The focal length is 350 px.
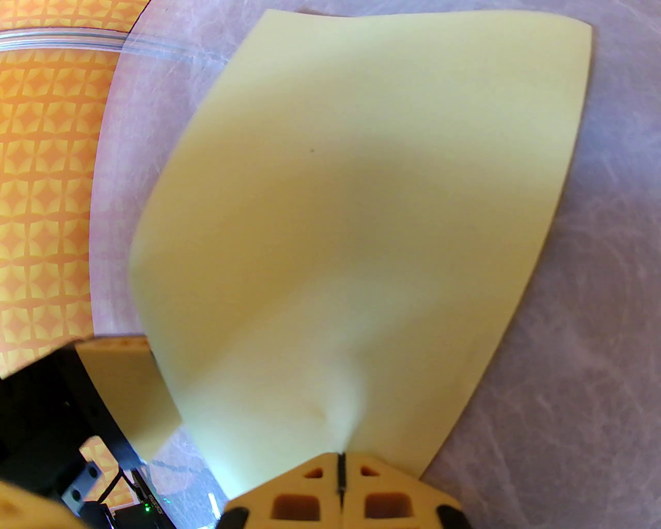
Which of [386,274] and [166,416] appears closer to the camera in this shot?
[386,274]

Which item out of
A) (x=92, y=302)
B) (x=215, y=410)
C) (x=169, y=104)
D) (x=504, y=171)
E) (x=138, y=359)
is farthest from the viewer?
(x=92, y=302)

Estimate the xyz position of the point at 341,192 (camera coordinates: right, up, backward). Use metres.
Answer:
(0.001, 0.023, -0.086)

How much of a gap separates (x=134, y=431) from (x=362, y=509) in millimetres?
103

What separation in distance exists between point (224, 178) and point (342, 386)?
0.09 m

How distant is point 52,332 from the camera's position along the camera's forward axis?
455 millimetres

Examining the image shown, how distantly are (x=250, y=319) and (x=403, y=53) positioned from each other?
0.314ft

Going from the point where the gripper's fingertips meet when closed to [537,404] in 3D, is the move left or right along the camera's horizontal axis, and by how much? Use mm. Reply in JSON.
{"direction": "right", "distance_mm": 38}

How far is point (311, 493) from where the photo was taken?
0.07 m

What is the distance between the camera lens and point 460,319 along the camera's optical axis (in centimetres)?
6.7

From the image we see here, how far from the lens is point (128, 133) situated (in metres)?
0.26

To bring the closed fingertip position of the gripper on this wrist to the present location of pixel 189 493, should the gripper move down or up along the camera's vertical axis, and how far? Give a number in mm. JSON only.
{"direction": "down", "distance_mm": 109}

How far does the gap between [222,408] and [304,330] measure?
0.232 feet

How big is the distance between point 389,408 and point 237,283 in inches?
2.79

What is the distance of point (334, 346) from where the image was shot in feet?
0.29

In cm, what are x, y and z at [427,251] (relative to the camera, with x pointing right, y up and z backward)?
(1.9, 0.7, -7.1)

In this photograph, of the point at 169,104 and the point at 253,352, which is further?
the point at 169,104

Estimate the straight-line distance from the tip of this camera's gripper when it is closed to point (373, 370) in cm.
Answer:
3.0

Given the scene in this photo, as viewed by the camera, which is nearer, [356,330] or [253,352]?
[356,330]

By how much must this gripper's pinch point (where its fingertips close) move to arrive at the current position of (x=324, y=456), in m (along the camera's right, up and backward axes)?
(-0.005, 0.004, 0.007)

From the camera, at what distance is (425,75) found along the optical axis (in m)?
0.07

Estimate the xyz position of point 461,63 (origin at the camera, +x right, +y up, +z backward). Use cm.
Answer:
(2.8, 4.9, -6.1)

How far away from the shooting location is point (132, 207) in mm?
231

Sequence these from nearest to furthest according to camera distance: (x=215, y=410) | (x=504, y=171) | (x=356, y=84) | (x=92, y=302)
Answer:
(x=504, y=171), (x=356, y=84), (x=215, y=410), (x=92, y=302)

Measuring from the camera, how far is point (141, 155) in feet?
0.71

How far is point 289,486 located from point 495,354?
5.4 centimetres

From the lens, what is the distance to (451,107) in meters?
0.06
